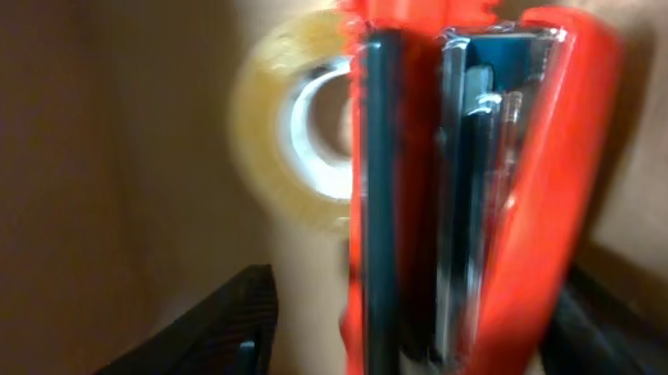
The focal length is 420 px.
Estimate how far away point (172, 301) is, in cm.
13.7
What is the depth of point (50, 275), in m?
0.111
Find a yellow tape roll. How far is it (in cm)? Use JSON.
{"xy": [297, 174], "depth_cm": 11.5}
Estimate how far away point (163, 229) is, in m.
0.130
